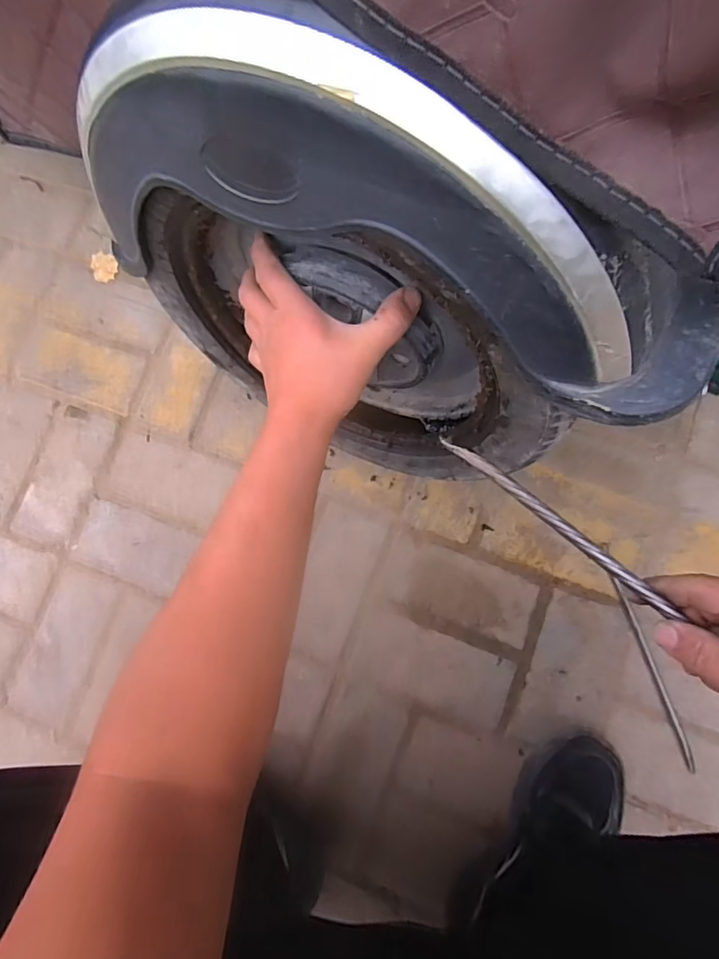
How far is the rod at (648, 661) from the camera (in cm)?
59.1
